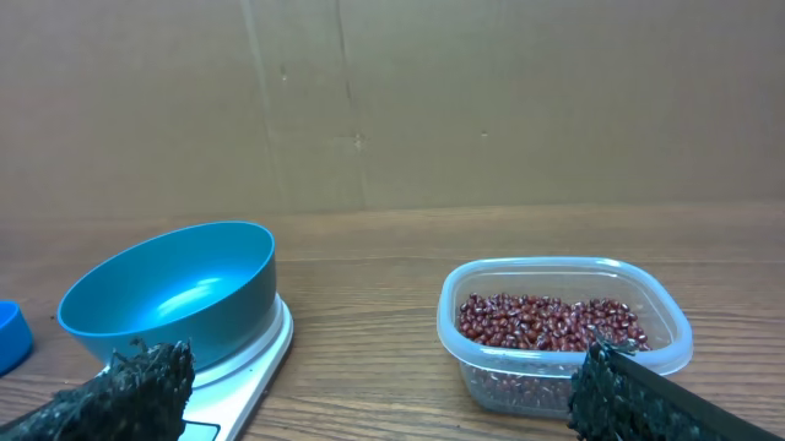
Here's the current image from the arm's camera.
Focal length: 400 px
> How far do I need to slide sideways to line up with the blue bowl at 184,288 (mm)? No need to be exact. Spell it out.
two hundred ten millimetres left
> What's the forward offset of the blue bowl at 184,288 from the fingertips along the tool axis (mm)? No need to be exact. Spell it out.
two hundred sixty-two millimetres
